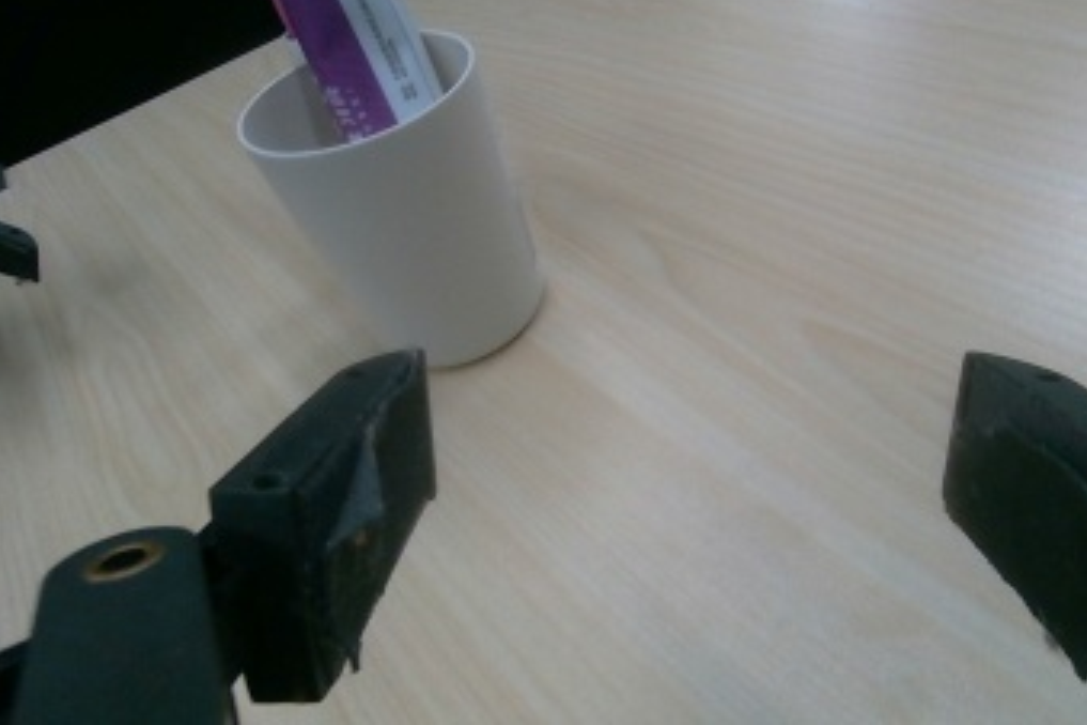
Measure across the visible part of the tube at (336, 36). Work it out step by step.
Actual span ≈ 3.5 cm
Opposite edges: (302, 54), (399, 4)
Span in the image = √((399 - 302)² + (54 - 4)²) = 109 px
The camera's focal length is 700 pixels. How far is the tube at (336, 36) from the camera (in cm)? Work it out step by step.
Depth = focal length · actual span / span in the image = 700 · 3.5 / 109 = 22.5 cm
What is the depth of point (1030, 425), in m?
0.082
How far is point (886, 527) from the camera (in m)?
0.188
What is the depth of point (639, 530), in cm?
20.0
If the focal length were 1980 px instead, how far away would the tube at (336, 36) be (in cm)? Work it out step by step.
Depth = focal length · actual span / span in the image = 1980 · 3.5 / 109 = 63.6 cm
